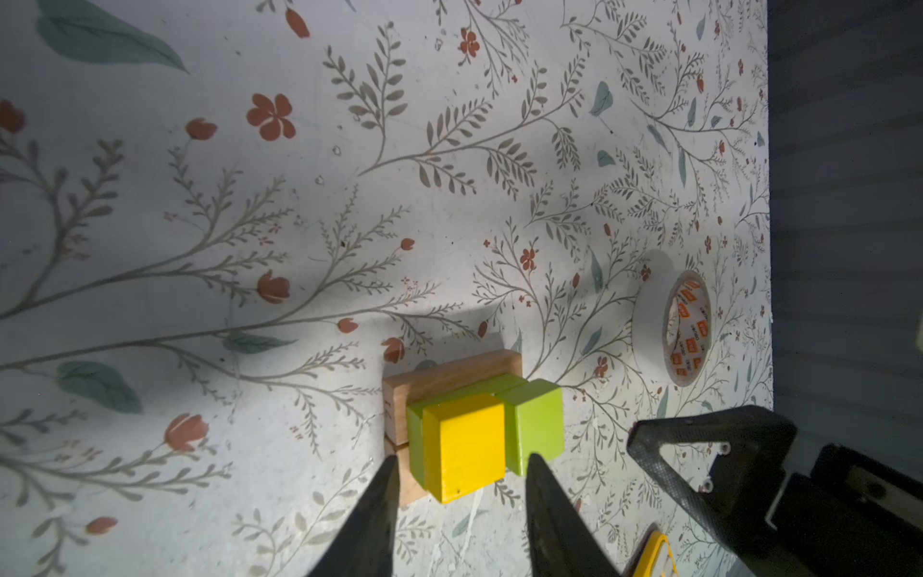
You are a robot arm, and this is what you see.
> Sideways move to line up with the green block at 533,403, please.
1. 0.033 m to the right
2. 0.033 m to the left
1
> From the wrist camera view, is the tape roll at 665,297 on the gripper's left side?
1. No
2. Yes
1
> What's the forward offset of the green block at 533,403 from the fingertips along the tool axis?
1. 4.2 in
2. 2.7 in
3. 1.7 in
3
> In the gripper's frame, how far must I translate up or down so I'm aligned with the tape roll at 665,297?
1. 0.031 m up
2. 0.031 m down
2
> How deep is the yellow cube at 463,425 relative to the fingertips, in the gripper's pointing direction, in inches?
1.0 in
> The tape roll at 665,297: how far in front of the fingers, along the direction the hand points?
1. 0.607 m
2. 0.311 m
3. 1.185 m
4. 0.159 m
4
